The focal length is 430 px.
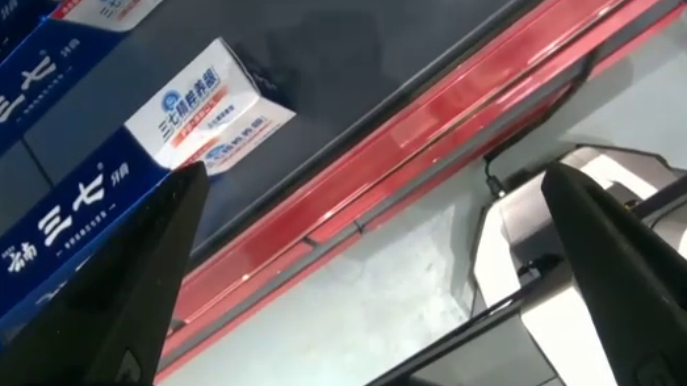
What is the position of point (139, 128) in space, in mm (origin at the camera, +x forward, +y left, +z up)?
(226, 108, 34)

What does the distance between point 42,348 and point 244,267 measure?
23.8cm

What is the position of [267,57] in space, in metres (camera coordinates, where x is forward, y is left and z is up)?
(0.270, 0.048, 0.085)

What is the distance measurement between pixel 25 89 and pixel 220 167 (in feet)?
0.451

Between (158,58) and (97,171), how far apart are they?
0.312ft

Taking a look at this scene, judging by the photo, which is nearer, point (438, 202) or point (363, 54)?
point (363, 54)

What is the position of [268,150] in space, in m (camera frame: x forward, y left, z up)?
(0.271, 0.048, 0.027)

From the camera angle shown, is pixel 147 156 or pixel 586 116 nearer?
pixel 147 156

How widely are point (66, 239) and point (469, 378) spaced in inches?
12.73

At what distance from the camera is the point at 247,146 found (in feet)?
0.860

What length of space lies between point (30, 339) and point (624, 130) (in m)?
1.211

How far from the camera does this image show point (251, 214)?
0.904 ft

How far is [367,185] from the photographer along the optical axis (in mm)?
291

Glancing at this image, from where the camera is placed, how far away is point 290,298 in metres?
1.193

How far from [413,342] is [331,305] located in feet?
0.806

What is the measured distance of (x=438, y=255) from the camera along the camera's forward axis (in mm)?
1136

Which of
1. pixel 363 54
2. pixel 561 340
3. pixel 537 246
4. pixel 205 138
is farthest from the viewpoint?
pixel 537 246

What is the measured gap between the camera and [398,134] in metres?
0.267

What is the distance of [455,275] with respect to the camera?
1.139 m

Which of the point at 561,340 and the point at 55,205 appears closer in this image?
the point at 55,205

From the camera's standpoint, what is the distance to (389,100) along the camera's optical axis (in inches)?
10.06

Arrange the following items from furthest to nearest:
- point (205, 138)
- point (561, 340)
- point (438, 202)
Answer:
point (438, 202)
point (561, 340)
point (205, 138)

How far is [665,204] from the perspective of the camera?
0.366 m
